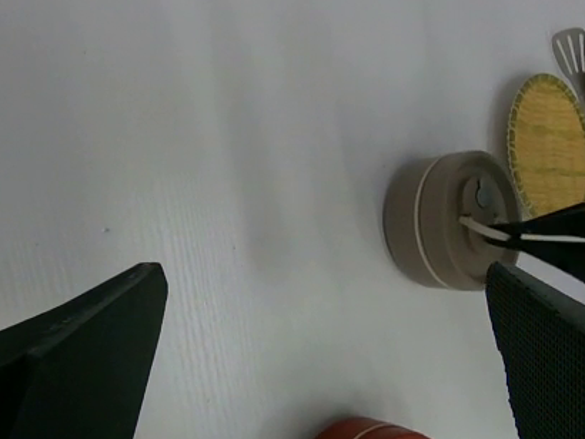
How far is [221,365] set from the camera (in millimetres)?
373

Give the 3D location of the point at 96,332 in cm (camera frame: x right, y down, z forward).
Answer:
(-3.8, 2.2, 10.9)

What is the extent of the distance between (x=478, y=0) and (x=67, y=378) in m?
0.582

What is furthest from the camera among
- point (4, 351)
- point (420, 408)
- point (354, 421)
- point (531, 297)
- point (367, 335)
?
point (420, 408)

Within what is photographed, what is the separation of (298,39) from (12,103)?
8.29 inches

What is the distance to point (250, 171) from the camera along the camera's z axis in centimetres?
39.3

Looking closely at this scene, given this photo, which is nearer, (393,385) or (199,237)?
(199,237)

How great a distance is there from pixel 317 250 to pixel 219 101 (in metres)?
0.132

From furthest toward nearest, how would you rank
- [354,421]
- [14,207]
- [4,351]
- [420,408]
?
[420,408], [354,421], [14,207], [4,351]

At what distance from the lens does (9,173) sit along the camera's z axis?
30.3 centimetres

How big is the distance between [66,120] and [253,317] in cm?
17.4

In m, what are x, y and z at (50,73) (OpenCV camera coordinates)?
(-0.137, -0.083, 0.318)

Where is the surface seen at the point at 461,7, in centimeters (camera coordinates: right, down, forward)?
(17.0, -21.3, 54.6)

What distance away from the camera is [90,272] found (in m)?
0.326

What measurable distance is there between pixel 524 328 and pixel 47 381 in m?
0.094

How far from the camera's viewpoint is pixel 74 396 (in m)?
0.101

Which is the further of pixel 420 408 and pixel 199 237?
pixel 420 408

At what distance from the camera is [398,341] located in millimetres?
470

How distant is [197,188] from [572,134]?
485 mm

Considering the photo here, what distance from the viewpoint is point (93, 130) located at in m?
0.331

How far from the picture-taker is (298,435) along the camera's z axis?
0.406m

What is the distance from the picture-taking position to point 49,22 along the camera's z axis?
1.044 ft

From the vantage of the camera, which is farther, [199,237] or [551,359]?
[199,237]
